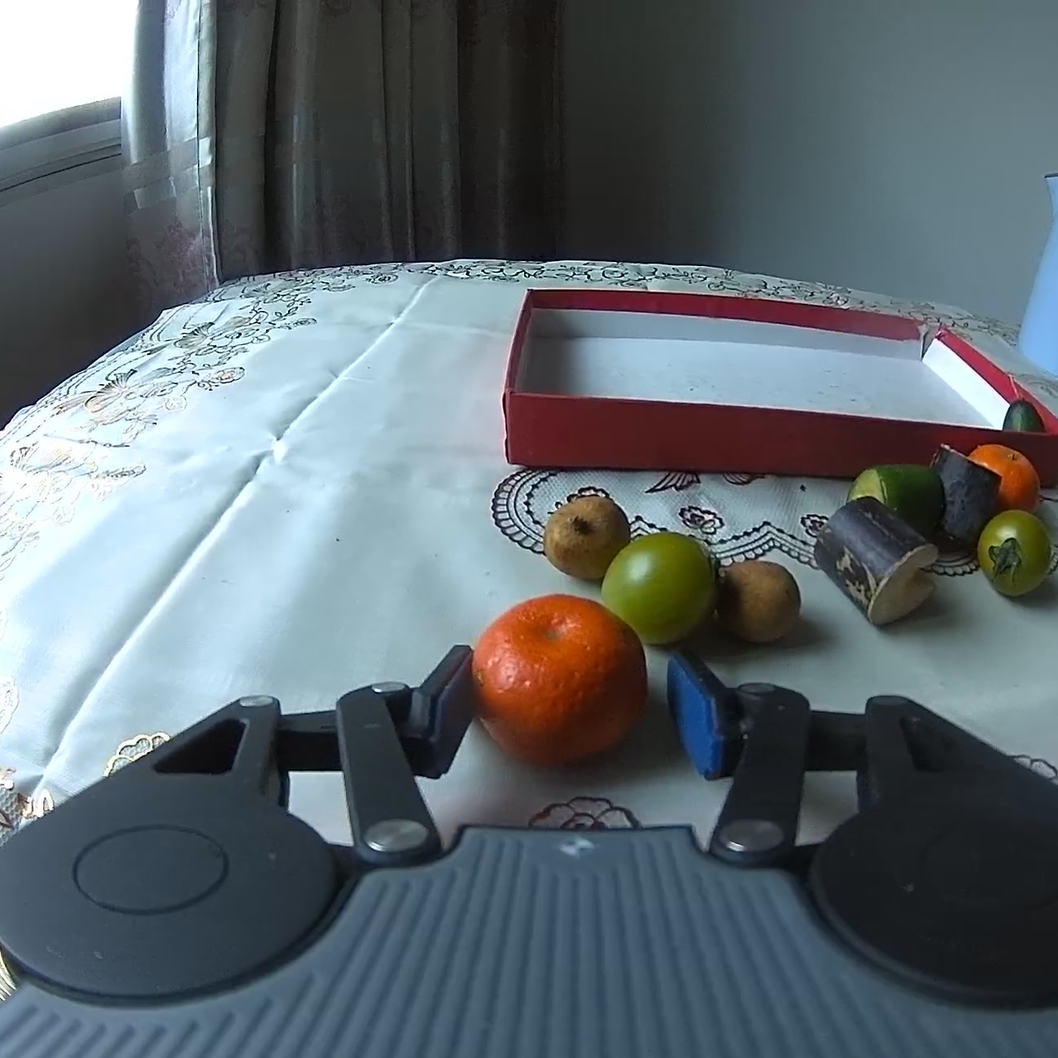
<question>I'm about to grab the large orange at (559, 670). How wide is it? Give it in centimetres. Tell me briefly.</question>
<answer>About 3.9 cm, judging by the image.</answer>
<question>which is nearer, the large orange at (559, 670) or the green fruit at (658, 585)
Tell me briefly.</question>
<answer>The large orange.</answer>
<question>Estimate how far from the lens the green tomato at (1016, 556) is. Give it in centimetres. Tell me briefly.</question>
<answer>Its depth is about 18.8 cm.</answer>
